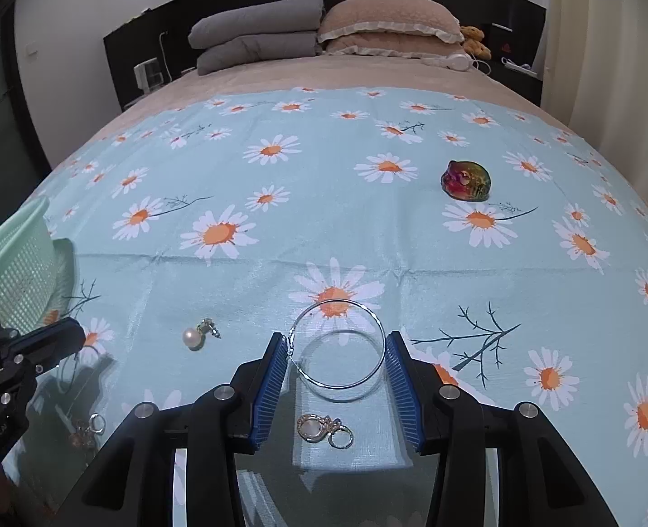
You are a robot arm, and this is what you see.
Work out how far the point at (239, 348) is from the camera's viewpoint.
139 millimetres.
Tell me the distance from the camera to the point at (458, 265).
164 millimetres.
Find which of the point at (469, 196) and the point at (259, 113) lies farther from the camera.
The point at (259, 113).
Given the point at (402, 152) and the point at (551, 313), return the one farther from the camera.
The point at (402, 152).
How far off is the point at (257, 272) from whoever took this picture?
172 millimetres.
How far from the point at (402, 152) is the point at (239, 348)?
239 millimetres.
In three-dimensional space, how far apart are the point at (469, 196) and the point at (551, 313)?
118 millimetres.
